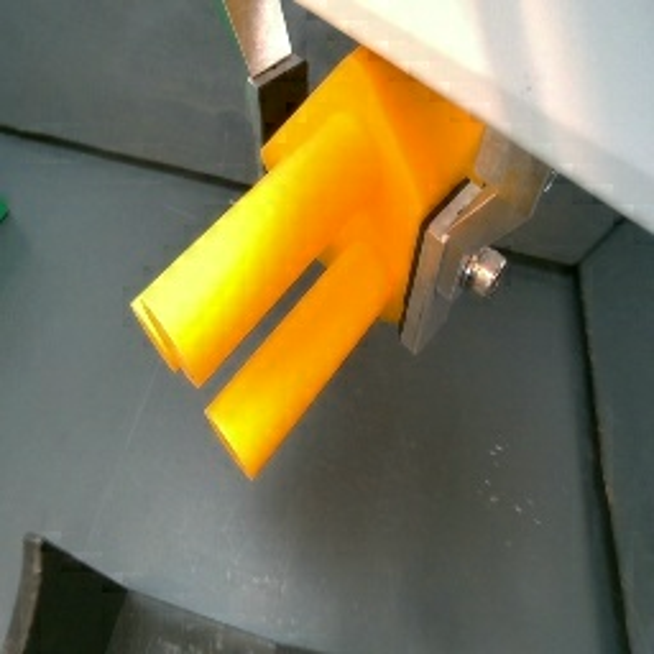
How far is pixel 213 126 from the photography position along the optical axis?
293 millimetres

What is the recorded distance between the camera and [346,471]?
211mm

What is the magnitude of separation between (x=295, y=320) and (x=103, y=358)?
0.18 meters

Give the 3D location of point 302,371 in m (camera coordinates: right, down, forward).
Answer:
(-0.004, 0.008, 0.108)

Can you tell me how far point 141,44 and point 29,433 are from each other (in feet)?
0.71

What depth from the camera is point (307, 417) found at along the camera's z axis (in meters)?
0.23

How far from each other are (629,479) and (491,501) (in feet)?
0.21

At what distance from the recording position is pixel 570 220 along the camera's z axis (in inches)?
10.22

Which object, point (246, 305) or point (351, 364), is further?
point (351, 364)

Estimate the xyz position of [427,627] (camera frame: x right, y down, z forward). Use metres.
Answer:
(0.049, 0.101, 0.180)

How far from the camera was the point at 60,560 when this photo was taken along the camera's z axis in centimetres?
13.2

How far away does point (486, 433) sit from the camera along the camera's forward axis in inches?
8.74

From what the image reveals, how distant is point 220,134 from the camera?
0.961ft

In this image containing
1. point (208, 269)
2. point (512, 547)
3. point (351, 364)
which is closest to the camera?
point (208, 269)

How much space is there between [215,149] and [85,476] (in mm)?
187

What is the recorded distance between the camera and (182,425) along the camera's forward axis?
0.726ft

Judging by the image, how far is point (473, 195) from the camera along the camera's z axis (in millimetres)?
105

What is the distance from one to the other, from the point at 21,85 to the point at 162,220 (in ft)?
0.50

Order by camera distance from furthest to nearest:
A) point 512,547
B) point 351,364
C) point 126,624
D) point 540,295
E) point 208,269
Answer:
point 540,295, point 351,364, point 512,547, point 126,624, point 208,269

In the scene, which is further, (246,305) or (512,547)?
(512,547)

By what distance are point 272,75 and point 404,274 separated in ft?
0.24

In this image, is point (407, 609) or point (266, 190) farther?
point (407, 609)

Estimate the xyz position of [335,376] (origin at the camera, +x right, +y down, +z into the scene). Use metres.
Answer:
(0.010, 0.021, 0.236)
